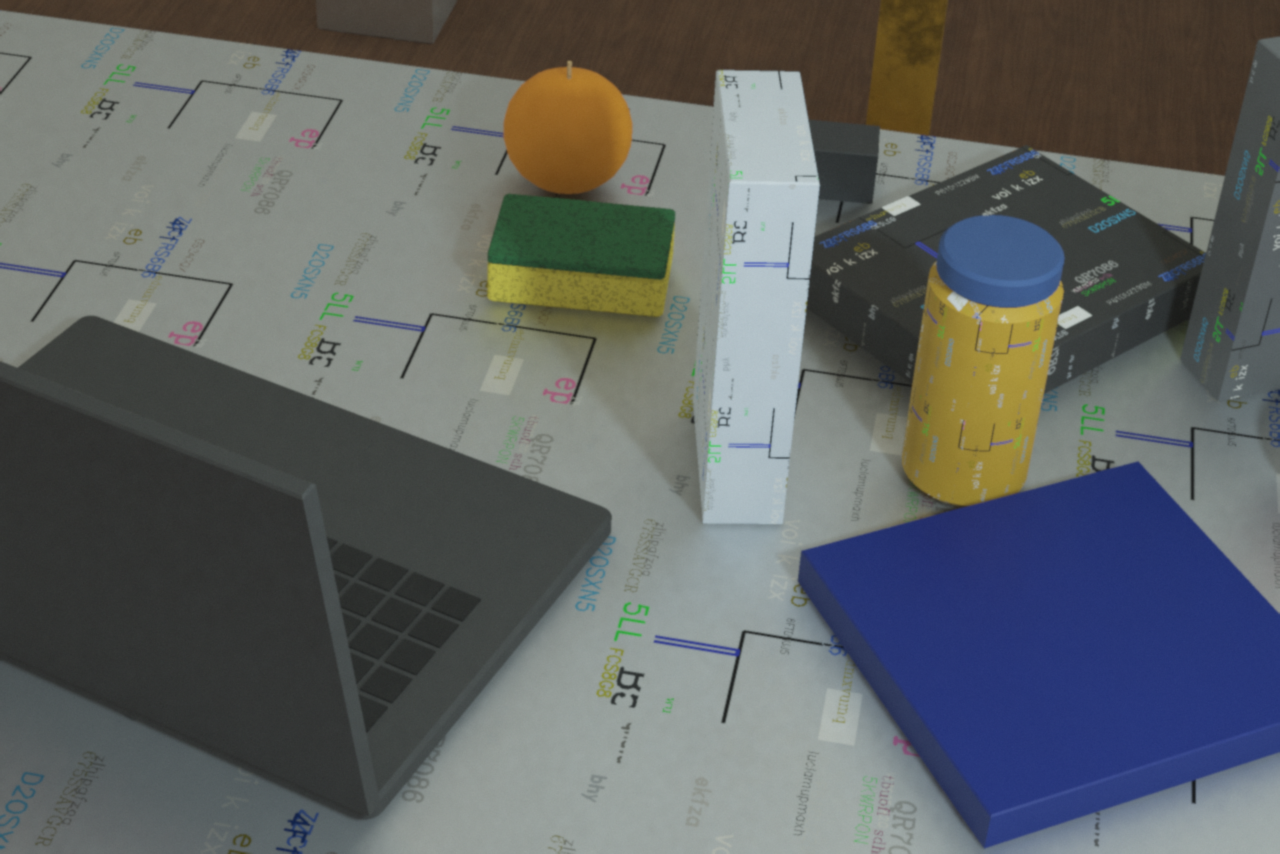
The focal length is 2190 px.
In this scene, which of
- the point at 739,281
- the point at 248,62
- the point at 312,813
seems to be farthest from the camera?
the point at 248,62

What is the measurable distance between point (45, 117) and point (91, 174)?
0.235 feet

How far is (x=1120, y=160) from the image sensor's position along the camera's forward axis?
9.809 ft

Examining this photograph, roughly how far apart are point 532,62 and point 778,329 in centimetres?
222.9

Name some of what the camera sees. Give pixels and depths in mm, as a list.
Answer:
- laptop (239,564): 791 mm
- box (1057,647): 952 mm

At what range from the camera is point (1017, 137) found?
302.6cm

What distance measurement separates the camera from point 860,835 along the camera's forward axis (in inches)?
35.11

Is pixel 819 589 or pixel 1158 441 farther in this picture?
pixel 1158 441

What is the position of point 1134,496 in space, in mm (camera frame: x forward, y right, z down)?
(1034, 233, 33)

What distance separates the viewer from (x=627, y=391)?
1114 millimetres

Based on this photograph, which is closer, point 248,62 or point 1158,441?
point 1158,441

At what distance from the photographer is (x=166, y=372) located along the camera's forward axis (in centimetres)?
109.2

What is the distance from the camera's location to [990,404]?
1.008 metres

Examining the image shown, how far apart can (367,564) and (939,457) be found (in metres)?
0.273

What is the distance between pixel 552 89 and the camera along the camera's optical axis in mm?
1216

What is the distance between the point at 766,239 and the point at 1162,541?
0.789 ft

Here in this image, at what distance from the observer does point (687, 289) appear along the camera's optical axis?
1.186m

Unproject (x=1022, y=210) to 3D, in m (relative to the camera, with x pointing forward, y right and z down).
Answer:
(1.205, 0.210, -0.119)
